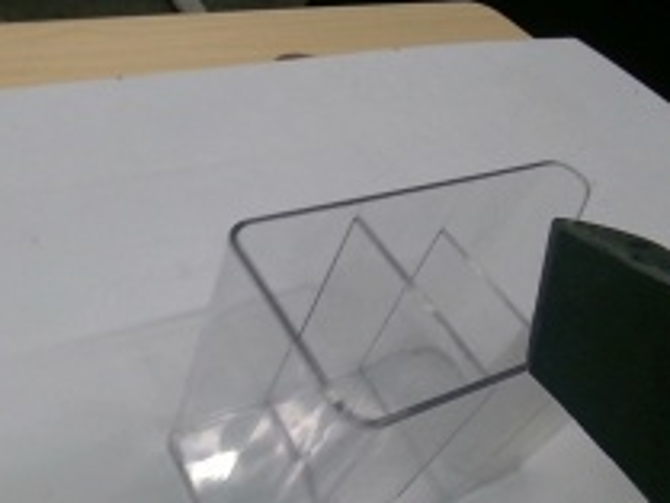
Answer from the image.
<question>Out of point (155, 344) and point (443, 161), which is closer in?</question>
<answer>point (155, 344)</answer>
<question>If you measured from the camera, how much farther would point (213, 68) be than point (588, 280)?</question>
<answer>0.304 m</answer>
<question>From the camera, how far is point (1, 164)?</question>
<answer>0.302 m</answer>
